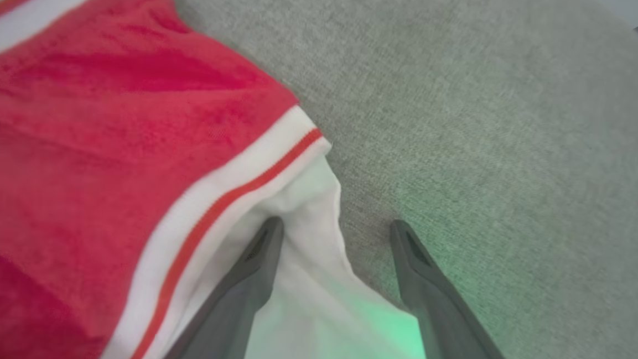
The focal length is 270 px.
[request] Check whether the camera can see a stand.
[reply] no
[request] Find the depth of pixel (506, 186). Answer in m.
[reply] From the lens, pixel (506, 186) is about 0.108 m away.
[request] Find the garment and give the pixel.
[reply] (88, 146)
